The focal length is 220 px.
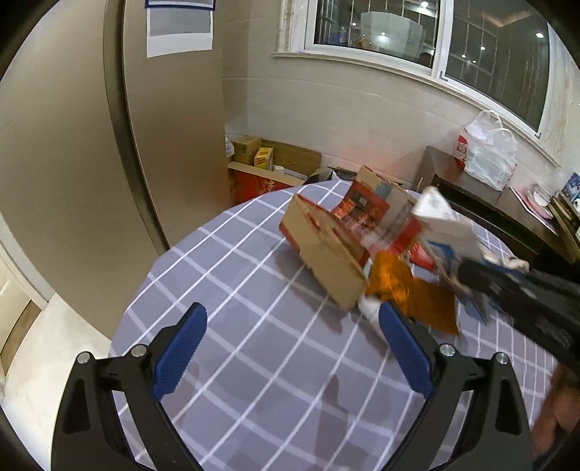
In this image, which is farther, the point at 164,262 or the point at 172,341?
the point at 164,262

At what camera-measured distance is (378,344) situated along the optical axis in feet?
0.507

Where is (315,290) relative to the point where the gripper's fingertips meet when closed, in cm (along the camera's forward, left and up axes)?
(5.8, -2.1, -0.7)

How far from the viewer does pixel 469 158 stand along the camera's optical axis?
621 mm

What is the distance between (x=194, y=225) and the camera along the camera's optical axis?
939 mm

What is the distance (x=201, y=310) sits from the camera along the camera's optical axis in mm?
103

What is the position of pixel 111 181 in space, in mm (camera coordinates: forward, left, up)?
(473, 524, 177)

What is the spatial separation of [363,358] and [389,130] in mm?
1056

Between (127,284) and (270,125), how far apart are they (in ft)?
3.605

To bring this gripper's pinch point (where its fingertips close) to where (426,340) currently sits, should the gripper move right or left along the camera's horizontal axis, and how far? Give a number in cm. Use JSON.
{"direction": "right", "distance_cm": 5.5}

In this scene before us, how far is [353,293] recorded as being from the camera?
15.5cm

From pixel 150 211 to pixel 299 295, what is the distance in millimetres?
737

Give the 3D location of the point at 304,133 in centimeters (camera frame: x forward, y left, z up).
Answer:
(111.7, -6.9, 59.1)

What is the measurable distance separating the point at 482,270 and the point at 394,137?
1021mm

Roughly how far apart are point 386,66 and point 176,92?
859mm

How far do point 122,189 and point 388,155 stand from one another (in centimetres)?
112.9

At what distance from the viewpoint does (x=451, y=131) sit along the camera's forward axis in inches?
28.88

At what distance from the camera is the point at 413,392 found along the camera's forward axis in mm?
123

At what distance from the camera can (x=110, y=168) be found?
17.76 inches

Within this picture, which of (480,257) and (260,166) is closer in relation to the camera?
(480,257)

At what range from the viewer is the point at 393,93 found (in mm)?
767

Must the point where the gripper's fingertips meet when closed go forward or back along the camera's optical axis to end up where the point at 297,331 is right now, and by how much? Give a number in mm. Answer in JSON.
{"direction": "forward", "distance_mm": 30}

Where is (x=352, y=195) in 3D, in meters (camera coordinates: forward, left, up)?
(0.241, -0.068, 0.052)

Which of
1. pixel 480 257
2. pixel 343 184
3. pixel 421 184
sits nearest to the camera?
pixel 480 257

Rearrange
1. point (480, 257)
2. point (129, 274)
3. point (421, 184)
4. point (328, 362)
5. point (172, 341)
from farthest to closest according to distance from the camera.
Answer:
1. point (421, 184)
2. point (129, 274)
3. point (328, 362)
4. point (480, 257)
5. point (172, 341)

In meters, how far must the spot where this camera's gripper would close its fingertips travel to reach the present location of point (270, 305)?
0.050

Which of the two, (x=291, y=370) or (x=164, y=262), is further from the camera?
(x=164, y=262)
